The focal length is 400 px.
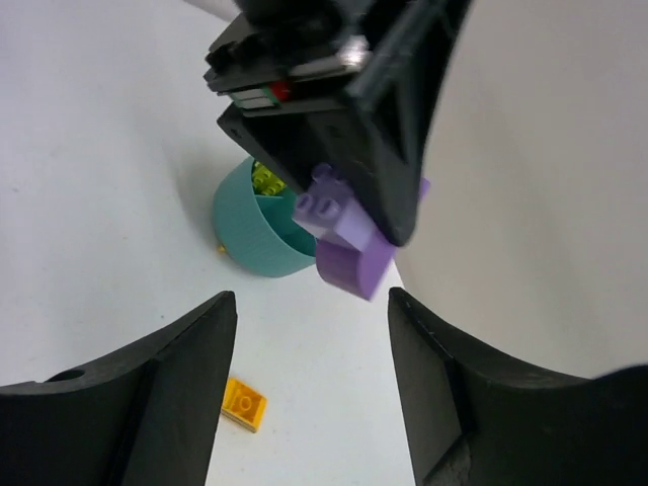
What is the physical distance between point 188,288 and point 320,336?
0.654 feet

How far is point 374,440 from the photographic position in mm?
548

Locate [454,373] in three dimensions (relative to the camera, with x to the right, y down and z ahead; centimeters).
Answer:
(2.4, 2.4, 7.4)

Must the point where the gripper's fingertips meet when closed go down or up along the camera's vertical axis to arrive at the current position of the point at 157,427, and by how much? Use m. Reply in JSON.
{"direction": "down", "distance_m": 0.017}

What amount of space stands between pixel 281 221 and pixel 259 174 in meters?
0.07

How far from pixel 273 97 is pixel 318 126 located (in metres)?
0.02

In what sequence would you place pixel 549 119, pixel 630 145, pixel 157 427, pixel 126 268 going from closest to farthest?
1. pixel 157 427
2. pixel 126 268
3. pixel 630 145
4. pixel 549 119

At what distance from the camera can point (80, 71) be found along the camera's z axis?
1.361 ft

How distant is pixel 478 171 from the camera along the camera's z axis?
27.02 inches

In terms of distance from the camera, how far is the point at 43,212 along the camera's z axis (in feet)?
1.12

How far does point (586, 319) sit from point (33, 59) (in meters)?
0.78

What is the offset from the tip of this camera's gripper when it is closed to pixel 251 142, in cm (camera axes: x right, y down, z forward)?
(-2.6, -6.3, 1.9)

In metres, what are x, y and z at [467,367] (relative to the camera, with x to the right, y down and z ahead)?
(0.027, 0.023, 0.076)

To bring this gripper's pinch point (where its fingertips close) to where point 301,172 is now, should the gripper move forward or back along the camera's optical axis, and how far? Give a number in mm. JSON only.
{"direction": "forward", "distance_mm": 30}

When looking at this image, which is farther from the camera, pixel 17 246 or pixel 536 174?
pixel 536 174

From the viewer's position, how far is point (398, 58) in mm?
120

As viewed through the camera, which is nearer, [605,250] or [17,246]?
[17,246]

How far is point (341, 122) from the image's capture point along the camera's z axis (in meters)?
0.12

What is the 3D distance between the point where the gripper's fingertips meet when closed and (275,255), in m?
0.28

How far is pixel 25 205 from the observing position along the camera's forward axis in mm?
333

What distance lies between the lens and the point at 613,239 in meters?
0.58

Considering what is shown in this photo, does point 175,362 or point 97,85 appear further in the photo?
point 97,85

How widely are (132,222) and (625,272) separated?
2.144ft

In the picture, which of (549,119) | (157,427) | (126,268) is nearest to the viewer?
(157,427)

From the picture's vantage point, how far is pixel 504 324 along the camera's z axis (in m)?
0.68

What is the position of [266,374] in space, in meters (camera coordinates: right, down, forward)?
(-0.067, 0.146, 0.455)

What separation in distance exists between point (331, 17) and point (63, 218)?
13.27 inches
